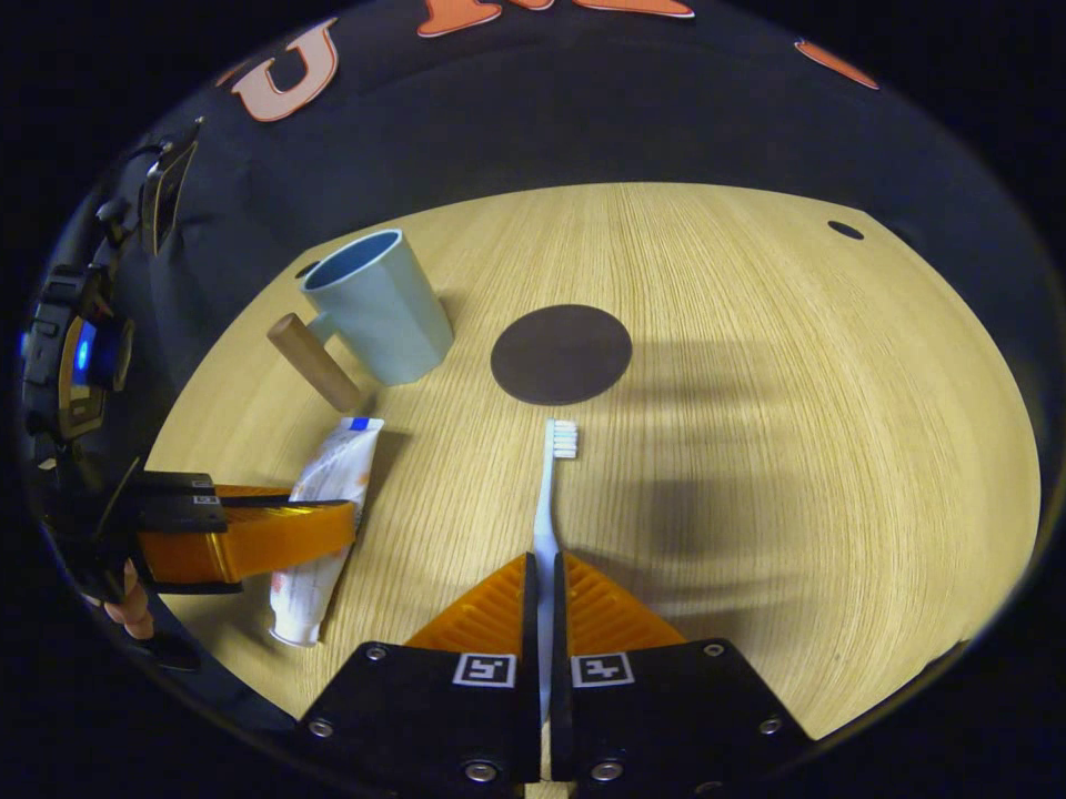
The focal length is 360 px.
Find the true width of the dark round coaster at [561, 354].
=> roughly 9.3 cm
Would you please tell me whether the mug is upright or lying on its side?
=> The mug is standing upright.
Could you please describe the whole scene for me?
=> A wrist or hand-held gripper with orange fingers is holding a toothbrush over a light wooden table, while a second orange-fingered gripper on the left is at a white tube. A pale blue-green mug with a brown handle and a flat dark round disc are also on the table. Behind the table is a dark covering with large orange and pinkish letters on it.
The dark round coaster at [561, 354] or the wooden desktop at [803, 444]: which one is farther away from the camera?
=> the dark round coaster
